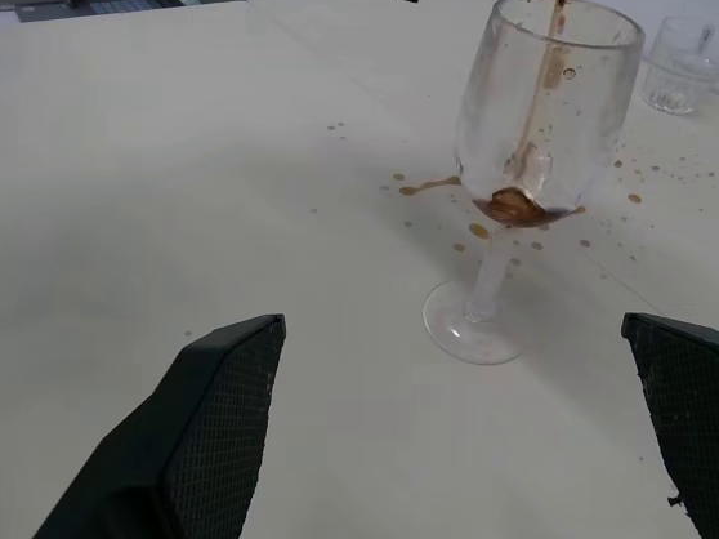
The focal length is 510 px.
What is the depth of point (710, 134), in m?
0.532
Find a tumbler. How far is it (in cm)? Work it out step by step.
Pixel: (691, 65)
Edges: (663, 111), (707, 22)
Size in the image = sqrt((707 - 663)^2 + (111 - 22)^2) = 99 px
Physical size: about 10.6 cm
Depth = focal length * physical size / size in the image = 510 * 10.6 / 99 = 54.6 cm
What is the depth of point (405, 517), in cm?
22.3
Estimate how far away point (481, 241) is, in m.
0.362
